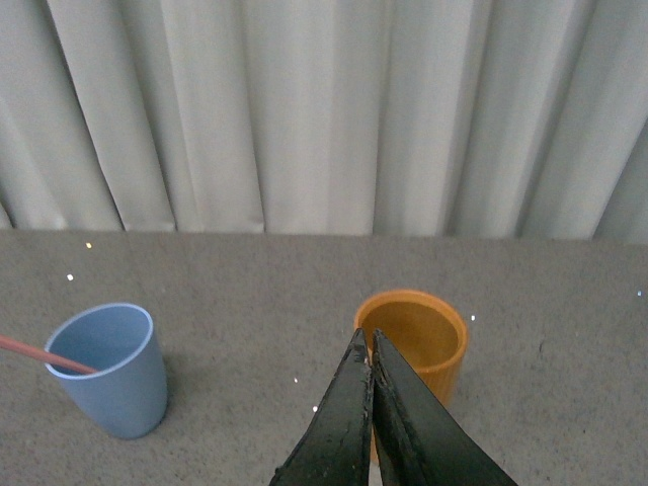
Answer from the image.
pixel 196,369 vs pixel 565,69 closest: Pixel 196,369.
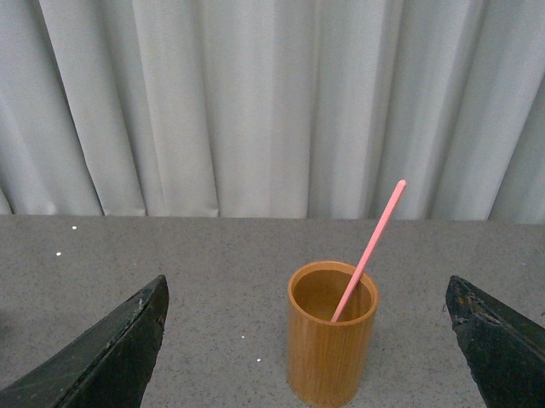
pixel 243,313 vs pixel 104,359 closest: Pixel 104,359.
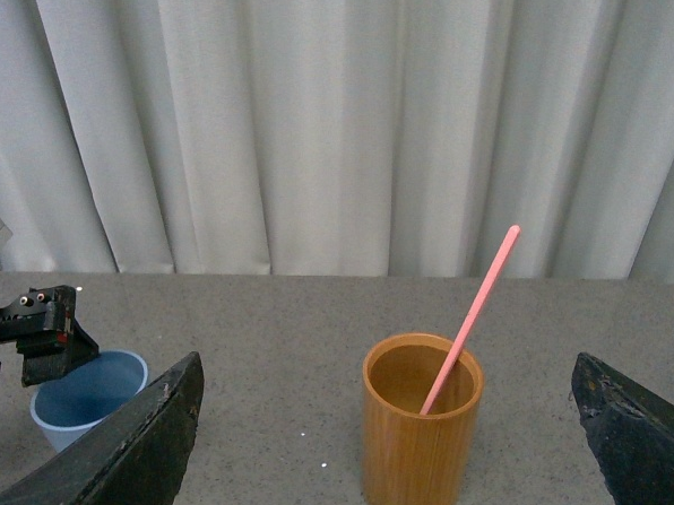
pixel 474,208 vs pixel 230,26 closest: Pixel 230,26.
